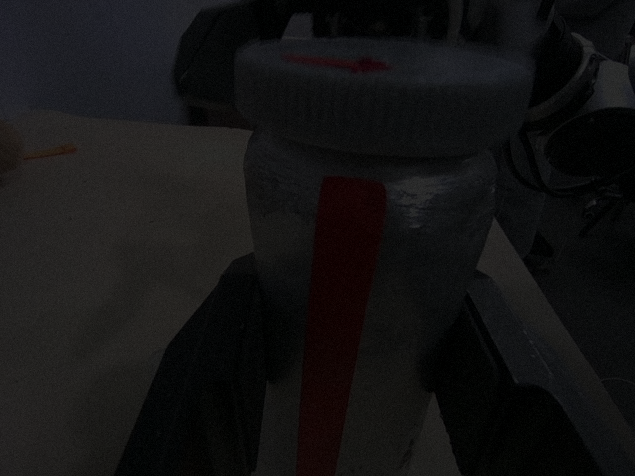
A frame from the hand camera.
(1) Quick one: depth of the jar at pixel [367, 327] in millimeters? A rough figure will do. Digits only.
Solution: 64
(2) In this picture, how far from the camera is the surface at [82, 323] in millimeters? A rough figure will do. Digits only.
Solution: 280
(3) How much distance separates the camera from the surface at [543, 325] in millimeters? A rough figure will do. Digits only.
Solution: 329
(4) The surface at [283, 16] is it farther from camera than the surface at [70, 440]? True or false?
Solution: false
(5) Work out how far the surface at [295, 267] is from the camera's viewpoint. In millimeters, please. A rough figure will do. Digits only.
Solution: 63
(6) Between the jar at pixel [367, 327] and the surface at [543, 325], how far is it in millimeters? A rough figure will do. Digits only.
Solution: 327
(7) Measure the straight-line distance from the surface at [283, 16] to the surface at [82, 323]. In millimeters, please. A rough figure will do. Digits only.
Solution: 257
